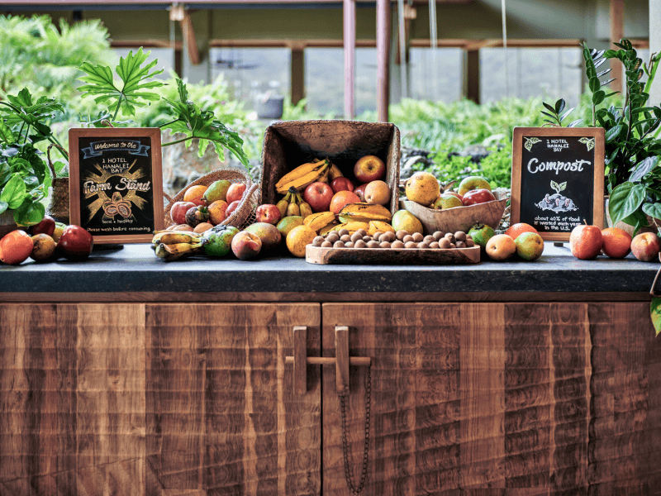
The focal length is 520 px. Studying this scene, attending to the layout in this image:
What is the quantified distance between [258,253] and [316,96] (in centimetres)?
917

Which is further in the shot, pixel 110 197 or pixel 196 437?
pixel 110 197

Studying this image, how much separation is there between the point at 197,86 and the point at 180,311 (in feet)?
21.0

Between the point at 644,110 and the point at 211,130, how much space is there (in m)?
1.23

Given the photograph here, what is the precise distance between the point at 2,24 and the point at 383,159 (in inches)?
346

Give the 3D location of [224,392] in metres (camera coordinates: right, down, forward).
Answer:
(-0.24, 0.32, 1.15)

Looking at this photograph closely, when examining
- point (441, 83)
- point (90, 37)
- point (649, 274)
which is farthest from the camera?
point (441, 83)

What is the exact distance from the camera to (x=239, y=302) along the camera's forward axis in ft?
3.74

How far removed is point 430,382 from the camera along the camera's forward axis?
3.75 feet

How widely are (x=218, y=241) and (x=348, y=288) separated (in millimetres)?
370

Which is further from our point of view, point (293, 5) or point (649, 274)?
point (293, 5)

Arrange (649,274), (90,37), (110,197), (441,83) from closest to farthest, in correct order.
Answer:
(649,274) < (110,197) < (90,37) < (441,83)

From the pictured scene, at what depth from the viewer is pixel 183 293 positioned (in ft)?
3.74

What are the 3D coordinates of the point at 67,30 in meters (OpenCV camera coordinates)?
(-4.29, -3.55, 8.45)

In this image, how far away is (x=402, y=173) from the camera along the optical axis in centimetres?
405

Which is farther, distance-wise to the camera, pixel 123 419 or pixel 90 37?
pixel 90 37

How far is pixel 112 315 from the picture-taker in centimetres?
114

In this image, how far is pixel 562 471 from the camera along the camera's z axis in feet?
3.75

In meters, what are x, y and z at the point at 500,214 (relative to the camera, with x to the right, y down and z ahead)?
(0.45, -0.09, 1.38)

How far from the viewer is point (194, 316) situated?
1136 millimetres

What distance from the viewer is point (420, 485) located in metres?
1.15

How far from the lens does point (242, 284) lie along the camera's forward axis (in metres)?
1.13

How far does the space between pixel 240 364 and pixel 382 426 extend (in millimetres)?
342
